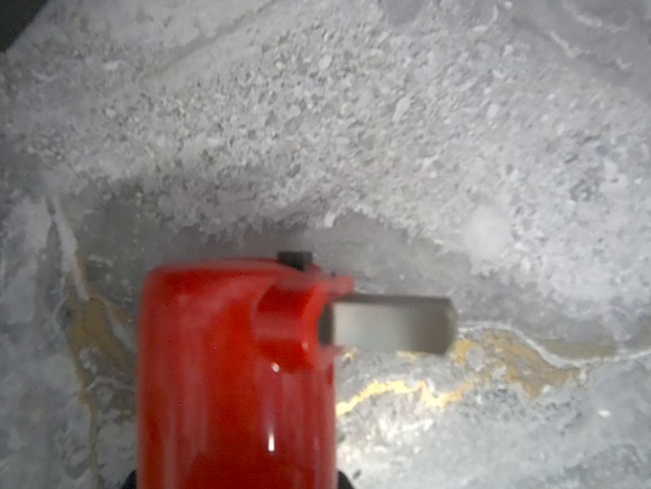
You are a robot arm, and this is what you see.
(1) Checking: how far is the spot at pixel (289, 187) from my camera right now? I need it in inches. Reply in plain English.
Solution: It's roughly 3.7in from the lens.
(2) Next, the distance between the spot at pixel (156, 93) and the spot at pixel (270, 382). I need it in inches. Reply in plain English.
Solution: It comes to 2.4in.
(3) The spot at pixel (156, 93) closer than the spot at pixel (625, 279)?
Solution: Yes
(4) Which is nearer to the camera, would you say: the spot at pixel (144, 466) or the spot at pixel (388, 484)? Reply in plain English.
Solution: The spot at pixel (144, 466), it seems.
(5) Please tell me the depth of the spot at pixel (14, 27) as seen from the camera. I need it in inches. Reply in plain English.
Solution: It's roughly 2.8in from the lens.
(6) Would you say the spot at pixel (270, 382) sits under 4.1in away from the camera?
Solution: Yes
(7) How far apart, point to point, are the spot at pixel (289, 187) and the spot at pixel (144, 466)? I need it in inches. Reply in plain English.
Solution: My estimate is 2.3in.
